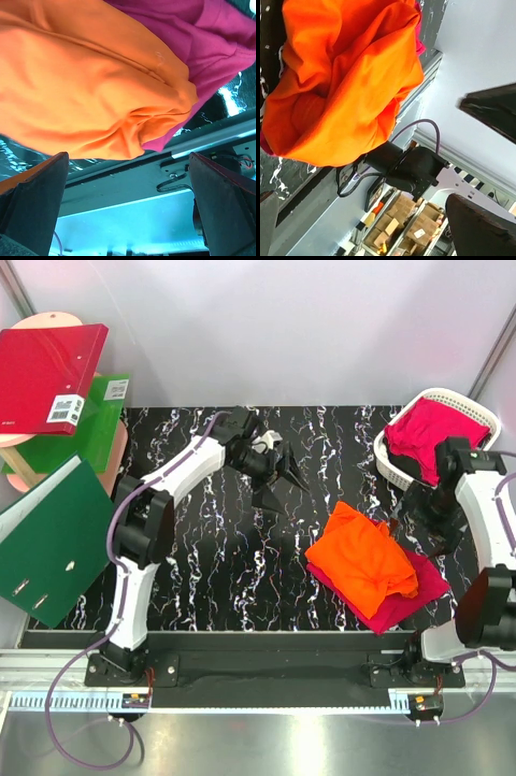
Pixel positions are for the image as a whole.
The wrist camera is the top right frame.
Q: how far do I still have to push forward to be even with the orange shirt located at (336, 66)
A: about 14.4 cm
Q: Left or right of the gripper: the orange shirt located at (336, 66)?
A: left
